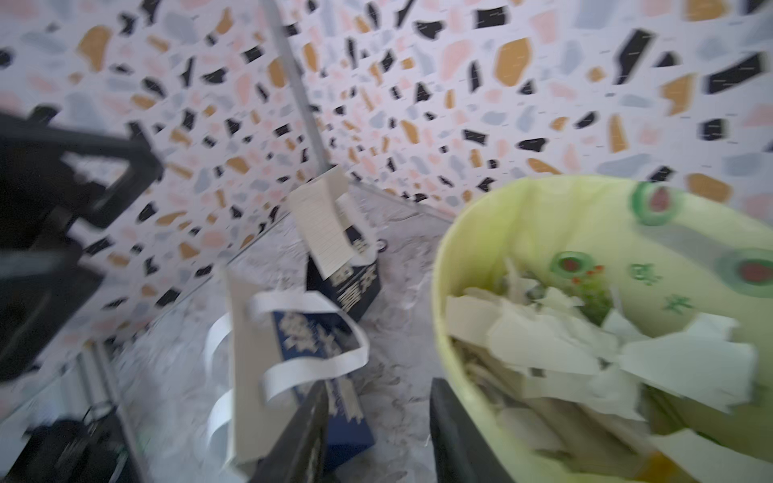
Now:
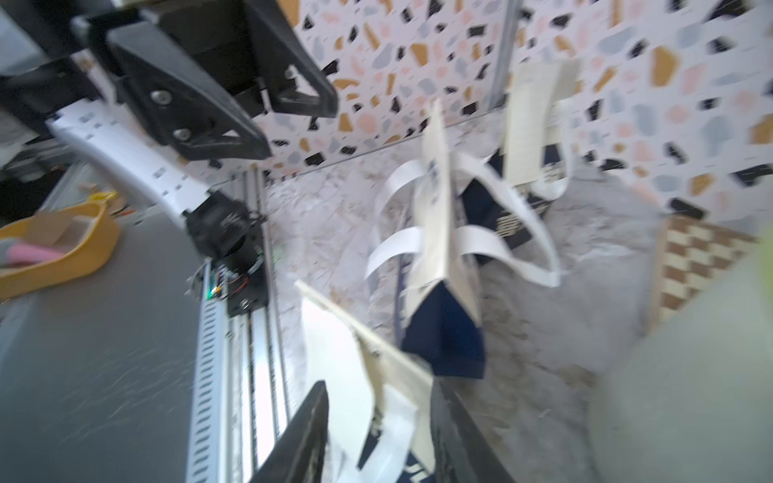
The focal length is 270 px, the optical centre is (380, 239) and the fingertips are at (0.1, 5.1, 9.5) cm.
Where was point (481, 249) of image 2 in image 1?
[282, 388]
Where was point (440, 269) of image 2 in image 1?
[231, 449]
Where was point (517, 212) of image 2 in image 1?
[329, 310]
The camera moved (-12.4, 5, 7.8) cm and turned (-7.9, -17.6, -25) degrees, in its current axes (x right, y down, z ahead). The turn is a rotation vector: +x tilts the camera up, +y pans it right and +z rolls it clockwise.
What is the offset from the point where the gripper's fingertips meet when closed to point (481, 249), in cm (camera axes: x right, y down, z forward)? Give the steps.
Same point in image 1: (282, 388)
Lens distortion: small
With the camera's turn undone = (282, 388) rotated by (7.9, 17.6, 25) degrees = (331, 303)
Parallax in x = 331 - 481 = -150 px
Pixels from centre = 331 - 380 = -49 px
Depth = (focal length * move right - pixels from centre * move ahead) / parallax = (270 * (-12.4) - (-49) * 7.8) / (-150) = (-3348 - (-382.2)) / (-150) = -2965.8 / (-150) = 19.8 cm
Right of the camera = (x - centre x) * depth / focal length = (481 - 380) * 19.8 / 270 = 7.4 cm
Down from the camera = (y - centre y) * depth / focal length = (249 - 239) * 19.8 / 270 = 0.7 cm
From the fingertips = (right, down, depth) - fingertips = (7.4, 0.7, 19.8) - (0.1, 5.1, 9.5) = (7.3, -4.4, 10.3) cm
Is that point where the fingertips would close? no
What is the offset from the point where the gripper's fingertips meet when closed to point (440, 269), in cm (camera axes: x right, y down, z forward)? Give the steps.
Same point in image 1: (231, 449)
Lens distortion: small
With the camera's turn undone = (231, 449) rotated by (7.9, 17.6, 25) degrees = (280, 324)
Parallax in x = 280 - 440 = -160 px
Pixels from centre = 280 - 380 = -100 px
Depth = (focal length * move right - pixels from centre * move ahead) / parallax = (270 * (-12.4) - (-100) * 7.8) / (-160) = (-3348 - (-780)) / (-160) = -2568 / (-160) = 16.1 cm
Right of the camera ~ 3.5 cm
Down from the camera ~ 1.6 cm
From the fingertips = (right, down, depth) - fingertips = (3.5, 1.6, 16.1) - (0.1, 5.1, 9.5) = (3.4, -3.5, 6.6) cm
Is that point where the fingertips would close? no
